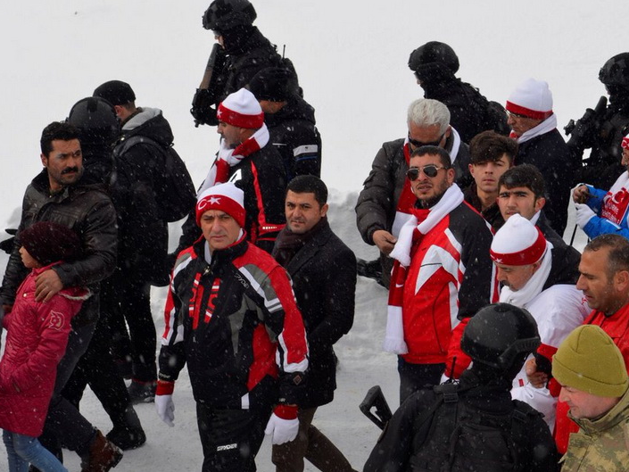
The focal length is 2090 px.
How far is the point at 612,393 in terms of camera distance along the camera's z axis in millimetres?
7202

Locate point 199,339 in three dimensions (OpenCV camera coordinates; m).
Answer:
(-0.56, 0.50, 10.14)

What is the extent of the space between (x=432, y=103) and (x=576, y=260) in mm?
3076

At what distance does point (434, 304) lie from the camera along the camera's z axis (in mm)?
10781

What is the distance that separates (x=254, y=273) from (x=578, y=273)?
5.04 ft

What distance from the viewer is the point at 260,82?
14.3 m

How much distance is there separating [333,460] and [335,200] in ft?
25.5

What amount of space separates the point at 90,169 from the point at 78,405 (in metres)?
2.00

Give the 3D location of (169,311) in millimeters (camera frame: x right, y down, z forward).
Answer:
(-750, 391, 10773)

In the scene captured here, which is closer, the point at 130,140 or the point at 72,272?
the point at 72,272

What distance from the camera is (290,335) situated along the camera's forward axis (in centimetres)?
998

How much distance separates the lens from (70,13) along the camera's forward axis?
101 feet

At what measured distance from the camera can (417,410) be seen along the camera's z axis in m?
7.63

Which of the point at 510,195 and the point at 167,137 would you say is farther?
the point at 167,137

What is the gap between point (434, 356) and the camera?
10947mm

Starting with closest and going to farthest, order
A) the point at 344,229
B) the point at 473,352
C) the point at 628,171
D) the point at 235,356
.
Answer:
the point at 473,352, the point at 235,356, the point at 628,171, the point at 344,229

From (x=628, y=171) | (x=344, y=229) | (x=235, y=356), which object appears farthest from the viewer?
(x=344, y=229)

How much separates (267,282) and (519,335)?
8.11 ft

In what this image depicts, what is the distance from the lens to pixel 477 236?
10727 millimetres

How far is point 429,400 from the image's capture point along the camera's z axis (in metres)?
7.65

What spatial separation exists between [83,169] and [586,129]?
164 inches

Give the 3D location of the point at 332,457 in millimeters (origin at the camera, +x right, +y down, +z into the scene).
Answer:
(97, 1208, 11426)

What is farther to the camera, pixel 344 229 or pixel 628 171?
pixel 344 229
